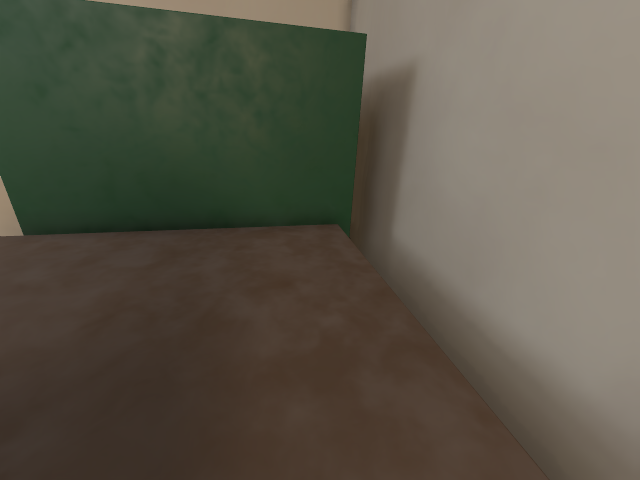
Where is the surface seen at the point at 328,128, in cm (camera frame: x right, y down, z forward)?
(1.5, -19.3, 49.0)

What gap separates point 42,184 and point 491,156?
0.639 m

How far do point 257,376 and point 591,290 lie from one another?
11.65 inches

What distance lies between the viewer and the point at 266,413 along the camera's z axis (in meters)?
0.189

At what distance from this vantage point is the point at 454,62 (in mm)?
402

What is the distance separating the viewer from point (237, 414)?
0.188m

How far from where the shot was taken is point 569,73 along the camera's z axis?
0.848 feet

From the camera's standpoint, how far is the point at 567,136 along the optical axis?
0.263m

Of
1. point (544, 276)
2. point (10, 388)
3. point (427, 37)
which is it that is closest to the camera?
point (10, 388)

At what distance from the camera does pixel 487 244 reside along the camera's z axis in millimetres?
360

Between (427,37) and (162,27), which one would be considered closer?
(162,27)

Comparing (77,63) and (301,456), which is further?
(77,63)

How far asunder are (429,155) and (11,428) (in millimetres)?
540

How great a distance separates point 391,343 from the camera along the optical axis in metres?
0.255

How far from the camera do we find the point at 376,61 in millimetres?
647

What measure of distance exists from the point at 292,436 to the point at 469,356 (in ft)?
1.063

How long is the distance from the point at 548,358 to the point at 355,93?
1.476ft

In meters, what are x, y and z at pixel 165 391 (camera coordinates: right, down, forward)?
(-0.110, 0.108, 0.201)

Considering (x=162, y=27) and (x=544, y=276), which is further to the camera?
(x=162, y=27)

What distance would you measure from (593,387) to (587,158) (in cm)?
20.3

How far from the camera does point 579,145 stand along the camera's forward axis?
25.3 cm

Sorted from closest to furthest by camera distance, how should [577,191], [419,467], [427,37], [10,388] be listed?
[419,467] → [10,388] → [577,191] → [427,37]

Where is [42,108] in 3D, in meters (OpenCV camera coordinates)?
(-0.389, -0.184, 0.396)
